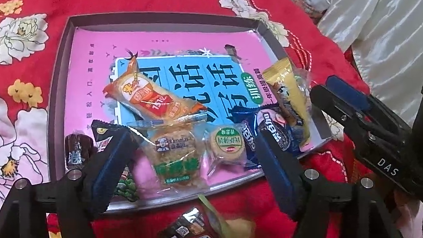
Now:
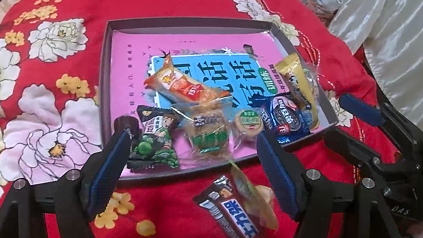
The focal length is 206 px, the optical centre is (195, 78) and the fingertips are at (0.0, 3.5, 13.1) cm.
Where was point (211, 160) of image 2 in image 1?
[179, 191]
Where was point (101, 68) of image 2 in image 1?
[54, 73]
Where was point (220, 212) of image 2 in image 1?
out of view
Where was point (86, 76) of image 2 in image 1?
[41, 81]
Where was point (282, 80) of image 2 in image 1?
[269, 88]
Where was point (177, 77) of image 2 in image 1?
[140, 86]
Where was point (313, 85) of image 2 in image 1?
[305, 95]
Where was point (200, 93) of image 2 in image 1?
[167, 107]
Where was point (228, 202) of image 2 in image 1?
out of view
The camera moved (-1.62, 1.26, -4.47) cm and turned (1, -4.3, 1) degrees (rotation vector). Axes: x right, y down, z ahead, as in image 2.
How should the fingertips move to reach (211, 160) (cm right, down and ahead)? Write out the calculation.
Same point in image 1: (179, 191)
Lens distortion: too large to triangulate
Estimated depth ≈ 18.9 cm
Right of the camera ≈ 1.6 cm
Down from the camera ≈ 8.0 cm
From the fingertips = (right, down, depth) − fingertips = (1.6, 8.0, 18.9) − (0.0, 3.5, 13.1) = (1.6, 4.5, 5.8) cm
Between the fingers? no
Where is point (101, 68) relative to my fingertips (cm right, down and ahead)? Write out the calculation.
Same point in image 1: (54, 73)
Lens distortion: too large to triangulate
Estimated depth ≈ 22.2 cm
Right of the camera ≈ -11.0 cm
Down from the camera ≈ -1.2 cm
From the fingertips = (right, down, depth) − fingertips = (-11.0, -1.2, 22.2) − (0.0, 3.5, 13.1) = (-11.0, -4.7, 9.1) cm
Between the fingers? no
